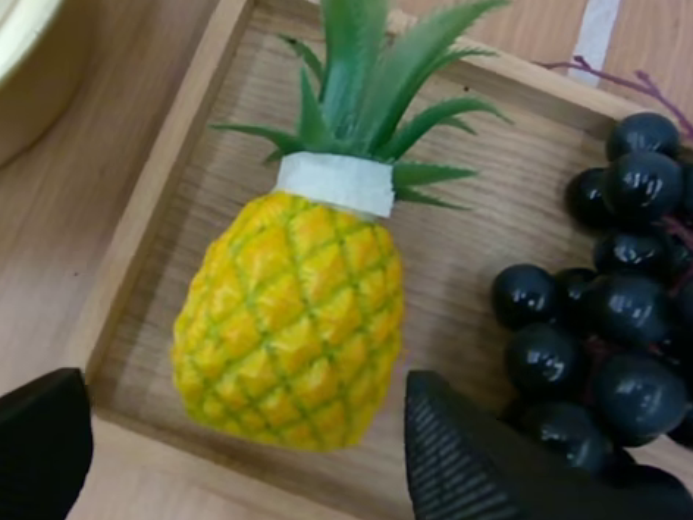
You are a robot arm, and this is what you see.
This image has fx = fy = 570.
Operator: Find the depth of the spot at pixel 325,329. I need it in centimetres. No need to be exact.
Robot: 13 centimetres
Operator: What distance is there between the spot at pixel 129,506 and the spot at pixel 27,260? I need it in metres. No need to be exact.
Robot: 0.09 metres
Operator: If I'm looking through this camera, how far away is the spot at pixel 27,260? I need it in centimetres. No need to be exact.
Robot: 19 centimetres
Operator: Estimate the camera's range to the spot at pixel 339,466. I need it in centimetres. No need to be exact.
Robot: 18 centimetres
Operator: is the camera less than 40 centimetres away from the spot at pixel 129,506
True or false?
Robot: True
